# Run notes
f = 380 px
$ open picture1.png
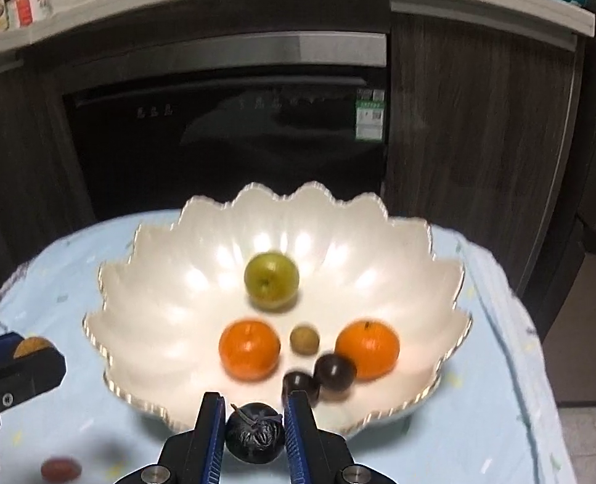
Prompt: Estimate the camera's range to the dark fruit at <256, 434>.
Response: The dark fruit at <256, 434> lies at roughly 11.0 centimetres from the camera.

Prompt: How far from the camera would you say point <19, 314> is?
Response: From the lens, point <19, 314> is about 32.7 centimetres away.

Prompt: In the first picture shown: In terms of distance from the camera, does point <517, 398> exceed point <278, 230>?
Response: no

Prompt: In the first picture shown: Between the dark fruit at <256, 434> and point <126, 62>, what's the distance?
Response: The direct distance between the dark fruit at <256, 434> and point <126, 62> works out to 64.5 centimetres.

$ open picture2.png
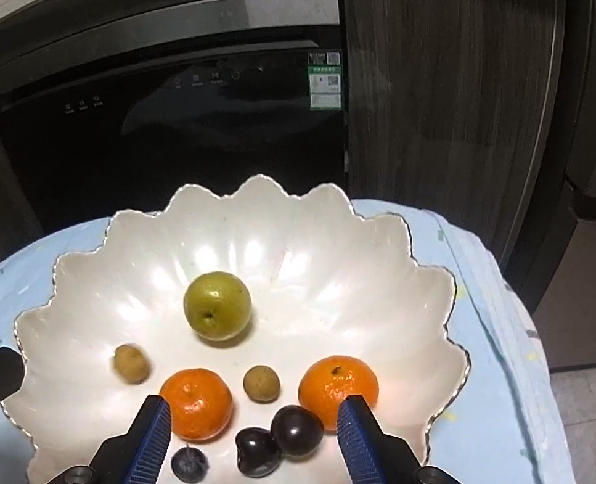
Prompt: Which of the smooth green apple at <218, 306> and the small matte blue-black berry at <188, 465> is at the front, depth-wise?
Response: Between the smooth green apple at <218, 306> and the small matte blue-black berry at <188, 465>, the one more in the foreground is the small matte blue-black berry.

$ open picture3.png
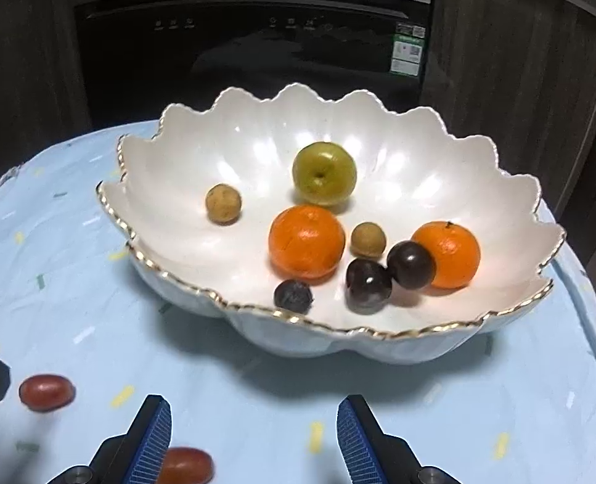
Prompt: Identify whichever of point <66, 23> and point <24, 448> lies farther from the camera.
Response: Between point <66, 23> and point <24, 448>, the more distant from the lens is point <66, 23>.

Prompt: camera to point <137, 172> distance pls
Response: Relative to the camera, point <137, 172> sits at a depth of 22.7 centimetres.

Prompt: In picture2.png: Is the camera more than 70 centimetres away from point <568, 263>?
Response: no

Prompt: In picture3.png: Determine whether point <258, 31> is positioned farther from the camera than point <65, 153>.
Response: yes

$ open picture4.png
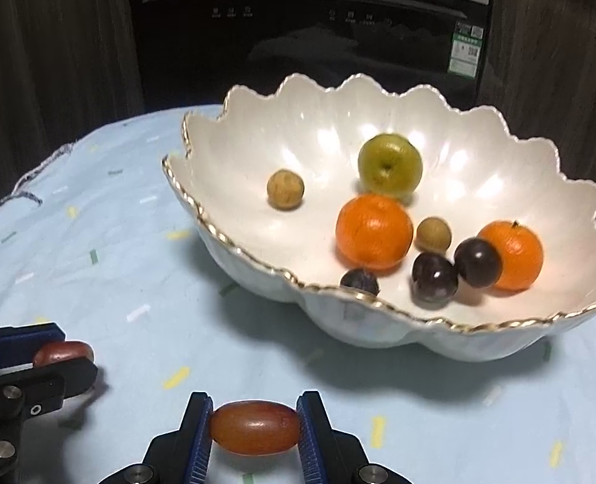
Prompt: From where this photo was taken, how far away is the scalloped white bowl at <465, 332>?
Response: Looking through the camera, the scalloped white bowl at <465, 332> is about 12.0 centimetres away.

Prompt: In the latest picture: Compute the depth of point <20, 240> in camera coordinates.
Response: The distance between the camera and point <20, 240> comes out to 23.6 centimetres.

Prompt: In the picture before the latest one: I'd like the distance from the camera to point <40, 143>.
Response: Relative to the camera, point <40, 143> sits at a depth of 56.1 centimetres.

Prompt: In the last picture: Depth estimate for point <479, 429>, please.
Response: In camera coordinates, point <479, 429> has a depth of 14.8 centimetres.

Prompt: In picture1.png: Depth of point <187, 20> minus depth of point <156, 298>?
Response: With point <156, 298> set to zero depth, point <187, 20> sits at 19.5 centimetres.

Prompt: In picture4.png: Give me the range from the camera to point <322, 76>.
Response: From where the picture was taken, point <322, 76> is about 57.1 centimetres away.

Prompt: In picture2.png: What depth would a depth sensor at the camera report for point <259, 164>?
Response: The distance between the camera and point <259, 164> comes out to 57.5 centimetres.

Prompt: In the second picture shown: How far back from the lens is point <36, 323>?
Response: Point <36, 323> lies at roughly 21.4 centimetres from the camera.

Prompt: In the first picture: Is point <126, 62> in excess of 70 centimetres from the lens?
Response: no

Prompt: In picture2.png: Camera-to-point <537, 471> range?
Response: Measured from the camera, point <537, 471> is 17.1 centimetres away.

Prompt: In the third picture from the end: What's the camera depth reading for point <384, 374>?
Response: The estimated depth of point <384, 374> from the camera is 22.4 centimetres.

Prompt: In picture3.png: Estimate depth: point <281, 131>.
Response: The estimated depth of point <281, 131> from the camera is 33.0 centimetres.

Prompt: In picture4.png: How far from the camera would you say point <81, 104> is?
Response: The range from the camera to point <81, 104> is 56.1 centimetres.

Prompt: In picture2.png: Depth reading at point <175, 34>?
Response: The image puts point <175, 34> at a depth of 43.9 centimetres.

